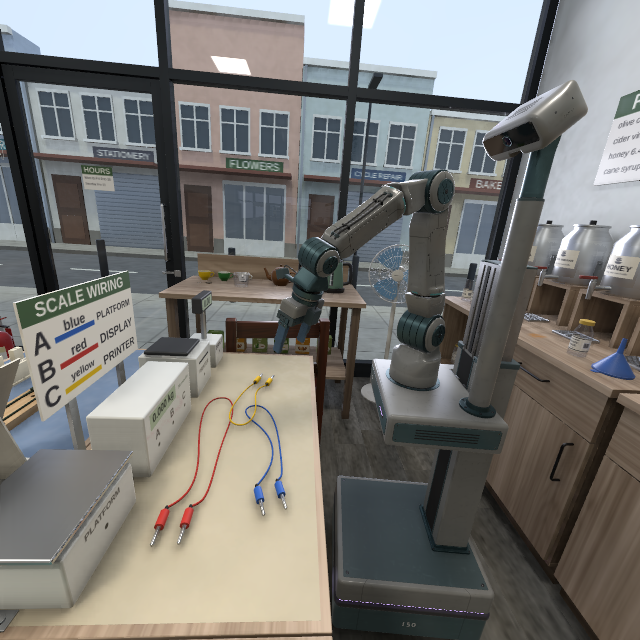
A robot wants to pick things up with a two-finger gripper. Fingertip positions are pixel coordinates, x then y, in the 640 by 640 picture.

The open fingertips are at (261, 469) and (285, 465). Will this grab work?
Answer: No

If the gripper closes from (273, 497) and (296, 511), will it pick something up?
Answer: No

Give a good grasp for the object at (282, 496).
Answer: [[268, 487], [288, 485]]

